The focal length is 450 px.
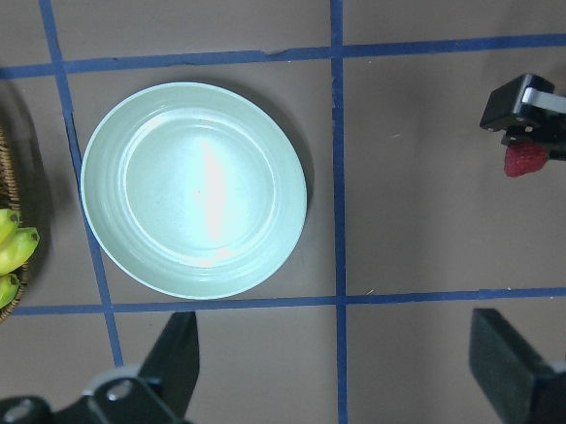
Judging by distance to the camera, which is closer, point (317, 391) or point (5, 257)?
point (5, 257)

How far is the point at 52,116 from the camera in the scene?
0.41 metres

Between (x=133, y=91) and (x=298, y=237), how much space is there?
7.61 inches

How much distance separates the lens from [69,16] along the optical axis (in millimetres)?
383

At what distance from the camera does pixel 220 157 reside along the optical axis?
410 millimetres

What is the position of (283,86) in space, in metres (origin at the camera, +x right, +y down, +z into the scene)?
(0.000, -0.108, 0.392)

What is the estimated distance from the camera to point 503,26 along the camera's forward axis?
1.203 ft

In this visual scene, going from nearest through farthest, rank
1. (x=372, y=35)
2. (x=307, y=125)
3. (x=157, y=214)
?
(x=372, y=35)
(x=307, y=125)
(x=157, y=214)

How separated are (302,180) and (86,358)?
309 mm

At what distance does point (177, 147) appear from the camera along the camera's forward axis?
0.41 meters

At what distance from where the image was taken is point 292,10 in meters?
0.37

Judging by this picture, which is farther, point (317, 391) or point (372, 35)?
point (317, 391)

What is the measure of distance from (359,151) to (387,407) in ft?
0.95

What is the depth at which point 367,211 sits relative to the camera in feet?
1.40

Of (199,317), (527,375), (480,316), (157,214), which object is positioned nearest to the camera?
(527,375)

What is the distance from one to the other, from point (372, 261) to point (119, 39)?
30.2 centimetres

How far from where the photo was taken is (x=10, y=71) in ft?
1.31

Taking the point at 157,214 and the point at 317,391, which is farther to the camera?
the point at 317,391

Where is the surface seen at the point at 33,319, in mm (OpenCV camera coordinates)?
(-260, 112, 484)

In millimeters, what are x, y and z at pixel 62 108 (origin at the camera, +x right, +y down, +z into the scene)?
(-195, -92, 408)

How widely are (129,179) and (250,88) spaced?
138 mm

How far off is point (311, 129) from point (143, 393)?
0.33 m

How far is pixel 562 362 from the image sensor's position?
0.47 m
